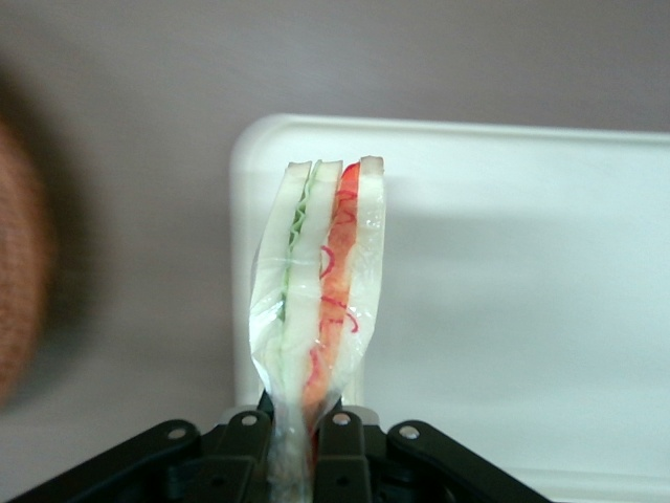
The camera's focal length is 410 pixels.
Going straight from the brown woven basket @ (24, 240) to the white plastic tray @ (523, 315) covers 30.3 cm.
